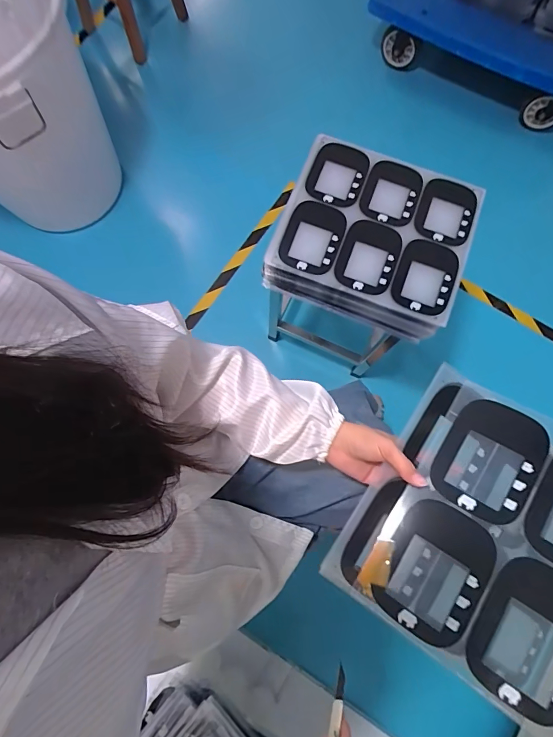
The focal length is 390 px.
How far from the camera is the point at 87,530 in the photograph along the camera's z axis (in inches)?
8.55

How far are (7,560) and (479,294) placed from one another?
1314 millimetres

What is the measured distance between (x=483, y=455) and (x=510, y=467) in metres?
0.035

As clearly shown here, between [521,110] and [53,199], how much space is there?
1.627 meters

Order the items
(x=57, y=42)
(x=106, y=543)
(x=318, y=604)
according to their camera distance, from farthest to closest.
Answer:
(x=318, y=604)
(x=57, y=42)
(x=106, y=543)

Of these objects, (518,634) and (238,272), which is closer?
(518,634)

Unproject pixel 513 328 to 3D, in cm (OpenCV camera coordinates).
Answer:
(73.6, -12.3, 120.0)

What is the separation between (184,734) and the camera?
638mm

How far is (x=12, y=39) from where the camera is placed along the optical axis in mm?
923

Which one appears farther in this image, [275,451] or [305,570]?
[305,570]

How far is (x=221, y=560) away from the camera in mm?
475

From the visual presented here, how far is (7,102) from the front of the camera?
776mm

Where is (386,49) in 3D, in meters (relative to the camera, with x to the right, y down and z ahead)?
(0.423, -1.232, 1.492)

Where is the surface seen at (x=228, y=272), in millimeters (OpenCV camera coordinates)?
(-158, -316, 1272)

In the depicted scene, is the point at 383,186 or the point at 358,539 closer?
the point at 358,539

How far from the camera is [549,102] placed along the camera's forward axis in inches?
51.80

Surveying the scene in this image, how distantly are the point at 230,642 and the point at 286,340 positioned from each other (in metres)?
0.834

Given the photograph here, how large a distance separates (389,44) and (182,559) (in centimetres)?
182.7

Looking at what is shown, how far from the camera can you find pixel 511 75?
1.265 meters

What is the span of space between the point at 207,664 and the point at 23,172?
1443mm

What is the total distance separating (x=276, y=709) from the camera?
3.109 ft

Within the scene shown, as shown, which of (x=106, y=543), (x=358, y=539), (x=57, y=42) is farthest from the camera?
(x=57, y=42)

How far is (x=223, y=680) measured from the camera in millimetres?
987
